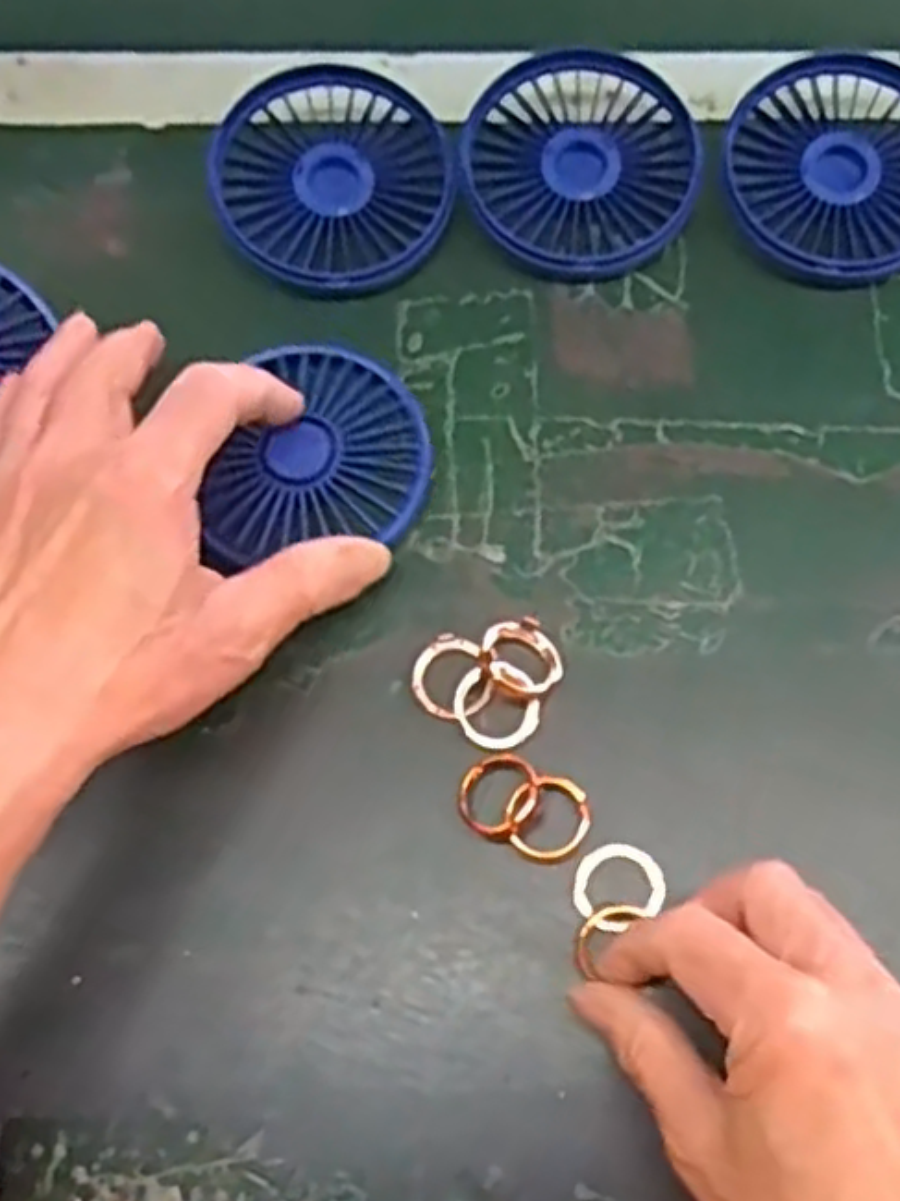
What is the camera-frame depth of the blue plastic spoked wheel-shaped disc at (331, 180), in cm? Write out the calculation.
Opposite edges: (208, 180), (454, 180)
Physical size across the line of sight: about 9.2 cm
Apparent size = 454 - 208 = 246 px
Focal length: about 1130 px
Distance from the camera = focal length * physical size / apparent size = 1130 * 9.2 / 246 = 42.3 cm
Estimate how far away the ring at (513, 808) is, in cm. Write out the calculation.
Opposite edges: (498, 754), (498, 843)
Physical size across the line of sight: about 2.9 cm
Apparent size = 843 - 754 = 89 px
Distance from the camera = focal length * physical size / apparent size = 1130 * 2.9 / 89 = 36.8 cm
